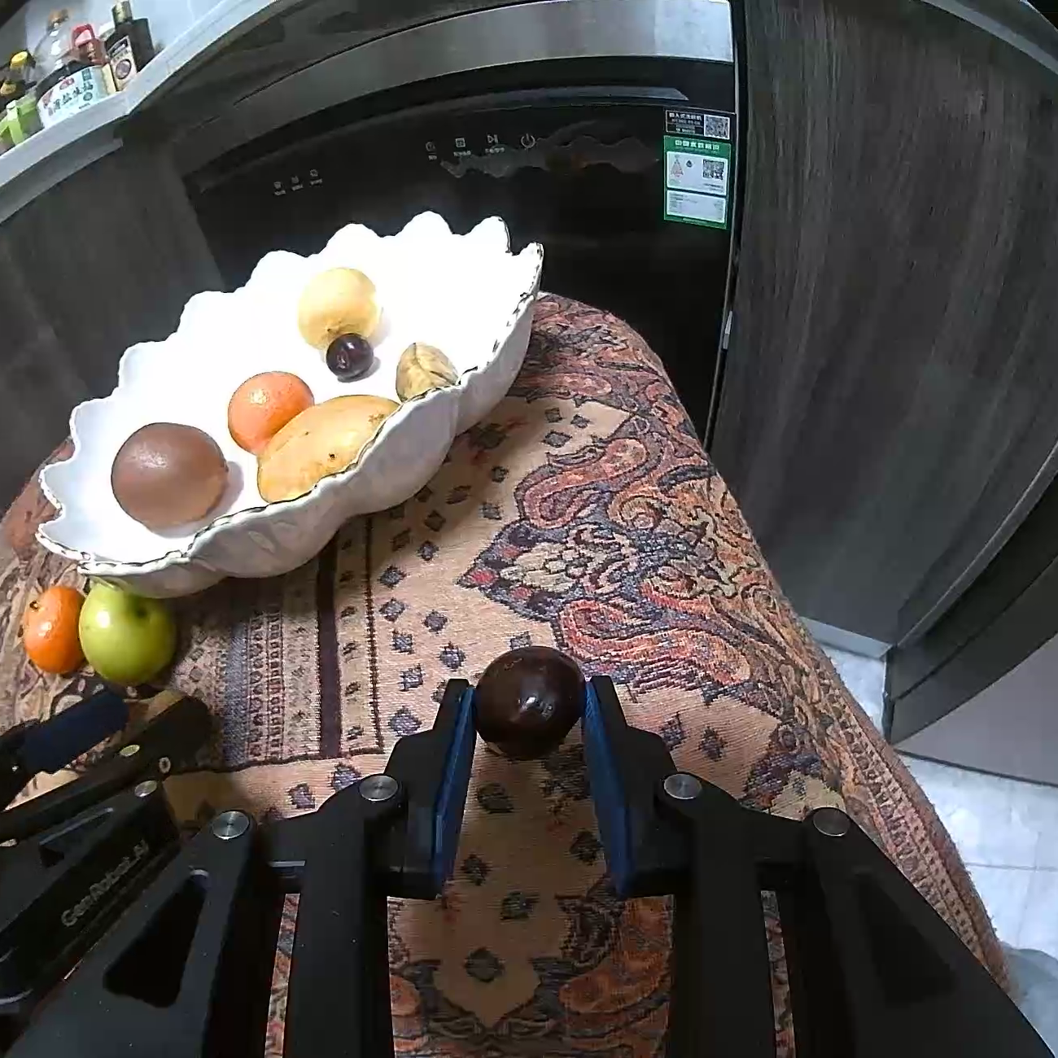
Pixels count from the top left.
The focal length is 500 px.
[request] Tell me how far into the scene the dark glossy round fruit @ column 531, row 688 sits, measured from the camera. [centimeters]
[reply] The depth is 11.1 centimeters.
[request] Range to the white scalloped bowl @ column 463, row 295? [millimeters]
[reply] 251 millimeters or so.
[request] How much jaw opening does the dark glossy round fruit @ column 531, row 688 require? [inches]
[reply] The dark glossy round fruit @ column 531, row 688: about 1.0 inches.
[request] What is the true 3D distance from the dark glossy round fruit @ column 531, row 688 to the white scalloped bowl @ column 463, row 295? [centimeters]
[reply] Somewhere around 22.8 centimeters.
